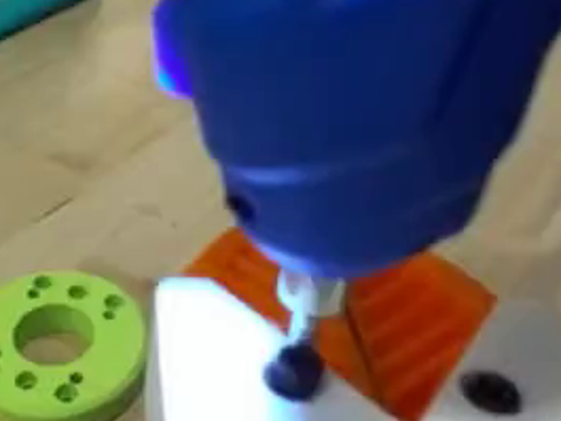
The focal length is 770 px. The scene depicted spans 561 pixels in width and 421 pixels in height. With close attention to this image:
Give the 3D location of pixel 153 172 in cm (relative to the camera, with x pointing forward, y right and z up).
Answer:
(48.9, -8.1, 2.4)

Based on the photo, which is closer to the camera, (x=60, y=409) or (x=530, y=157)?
(x=60, y=409)

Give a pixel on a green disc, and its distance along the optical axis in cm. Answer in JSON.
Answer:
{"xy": [56, 352], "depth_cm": 36.1}

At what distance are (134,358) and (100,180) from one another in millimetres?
164

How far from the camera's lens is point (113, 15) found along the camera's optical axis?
66.3cm

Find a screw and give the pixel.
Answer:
(295, 373)

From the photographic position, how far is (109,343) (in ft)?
1.148

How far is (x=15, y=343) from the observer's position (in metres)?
0.348

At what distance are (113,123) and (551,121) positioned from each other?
11.99 inches

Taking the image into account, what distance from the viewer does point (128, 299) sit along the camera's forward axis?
1.220ft

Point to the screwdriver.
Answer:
(379, 15)

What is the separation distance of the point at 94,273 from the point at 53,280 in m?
0.039

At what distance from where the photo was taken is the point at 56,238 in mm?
430

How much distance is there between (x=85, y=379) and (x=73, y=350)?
1.35 inches

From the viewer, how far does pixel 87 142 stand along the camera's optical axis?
0.506 metres

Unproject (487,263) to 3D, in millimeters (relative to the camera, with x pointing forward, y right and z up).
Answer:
(459, 111, -29)

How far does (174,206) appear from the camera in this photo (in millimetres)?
464

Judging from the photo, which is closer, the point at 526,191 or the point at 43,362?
the point at 43,362

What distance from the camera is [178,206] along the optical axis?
0.465 metres
